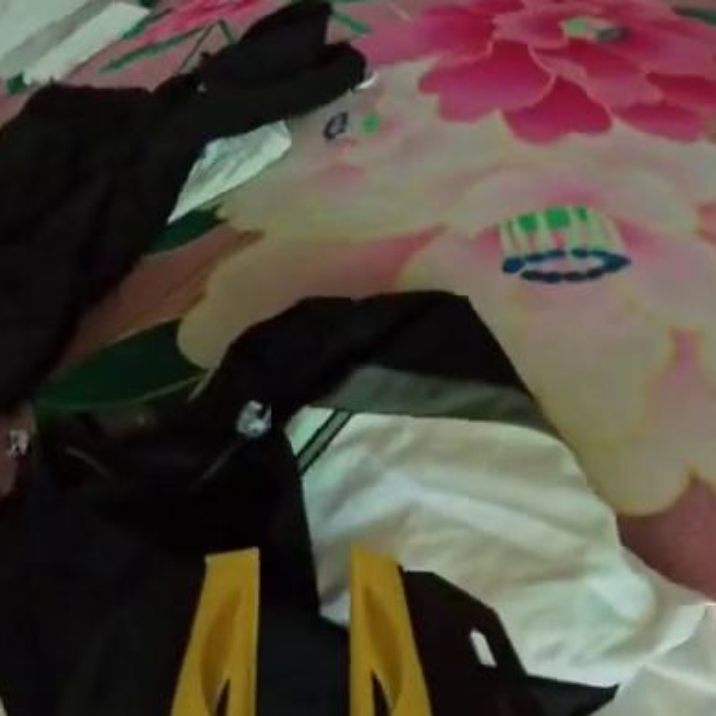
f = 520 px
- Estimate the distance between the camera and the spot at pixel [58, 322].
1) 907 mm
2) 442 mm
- 2
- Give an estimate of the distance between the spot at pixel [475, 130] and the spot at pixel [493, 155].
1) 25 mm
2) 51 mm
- 2
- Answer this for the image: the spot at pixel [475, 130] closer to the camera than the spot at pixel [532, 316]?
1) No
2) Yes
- 1
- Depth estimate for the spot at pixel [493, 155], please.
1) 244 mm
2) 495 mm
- 2
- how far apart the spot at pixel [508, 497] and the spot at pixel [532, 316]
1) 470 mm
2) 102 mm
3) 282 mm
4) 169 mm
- 4
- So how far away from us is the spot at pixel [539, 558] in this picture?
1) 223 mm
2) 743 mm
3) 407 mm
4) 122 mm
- 1
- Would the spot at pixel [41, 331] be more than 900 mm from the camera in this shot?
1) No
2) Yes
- 1
